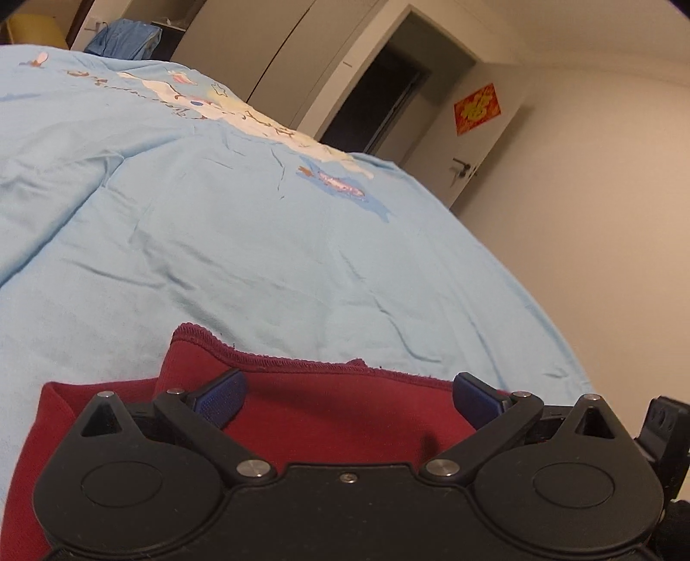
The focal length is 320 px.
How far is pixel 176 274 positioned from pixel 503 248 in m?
2.197

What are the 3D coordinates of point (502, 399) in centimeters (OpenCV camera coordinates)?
(5.3, 3.6, 9.9)

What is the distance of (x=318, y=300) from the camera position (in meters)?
0.247

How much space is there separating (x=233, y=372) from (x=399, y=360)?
15.0 centimetres

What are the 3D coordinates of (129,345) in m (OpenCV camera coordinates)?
(-0.096, 0.021, 0.115)

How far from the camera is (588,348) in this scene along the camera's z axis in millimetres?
1289

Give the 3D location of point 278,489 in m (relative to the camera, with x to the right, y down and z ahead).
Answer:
(-0.013, 0.037, 0.053)

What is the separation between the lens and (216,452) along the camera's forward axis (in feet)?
0.209

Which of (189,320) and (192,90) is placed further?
(192,90)

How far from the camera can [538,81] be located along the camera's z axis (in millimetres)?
2034

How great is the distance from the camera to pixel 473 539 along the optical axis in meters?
0.040

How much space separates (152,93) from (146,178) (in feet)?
2.115

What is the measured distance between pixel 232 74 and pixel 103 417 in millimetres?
2804

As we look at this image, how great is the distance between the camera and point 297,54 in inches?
79.89

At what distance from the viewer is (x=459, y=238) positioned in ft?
2.767

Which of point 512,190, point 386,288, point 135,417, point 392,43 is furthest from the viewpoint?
point 392,43

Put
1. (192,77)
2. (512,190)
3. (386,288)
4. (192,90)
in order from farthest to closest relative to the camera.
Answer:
(512,190), (192,77), (192,90), (386,288)

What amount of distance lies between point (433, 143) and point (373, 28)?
45.63 inches

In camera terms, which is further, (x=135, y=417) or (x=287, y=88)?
(x=287, y=88)

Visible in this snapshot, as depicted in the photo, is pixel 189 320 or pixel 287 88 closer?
pixel 189 320

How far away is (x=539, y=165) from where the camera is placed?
1889 millimetres

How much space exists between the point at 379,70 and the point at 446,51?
1212 millimetres

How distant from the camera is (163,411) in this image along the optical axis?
0.076 metres
